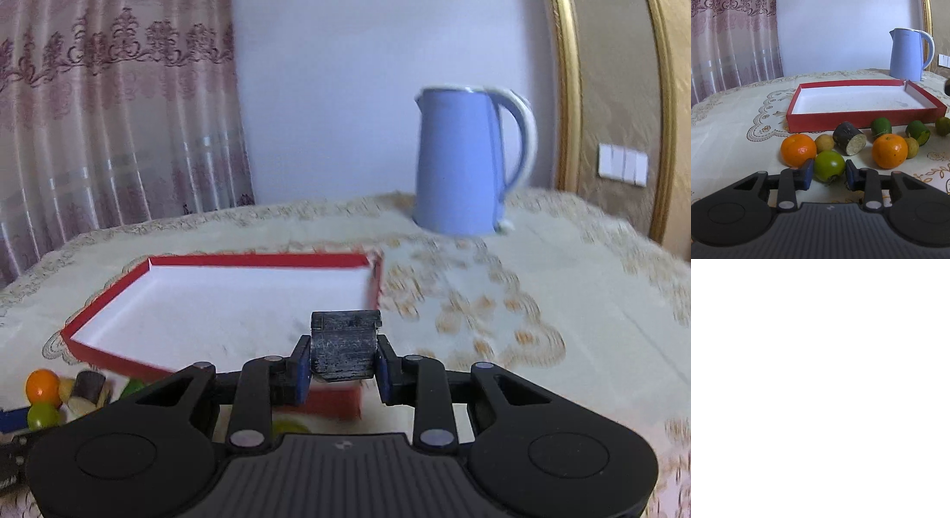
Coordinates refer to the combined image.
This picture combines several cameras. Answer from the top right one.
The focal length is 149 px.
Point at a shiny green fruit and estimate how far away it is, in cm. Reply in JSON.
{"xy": [829, 166], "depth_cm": 13.6}
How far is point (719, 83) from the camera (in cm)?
71.6
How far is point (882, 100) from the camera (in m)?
0.344
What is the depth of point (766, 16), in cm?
94.0
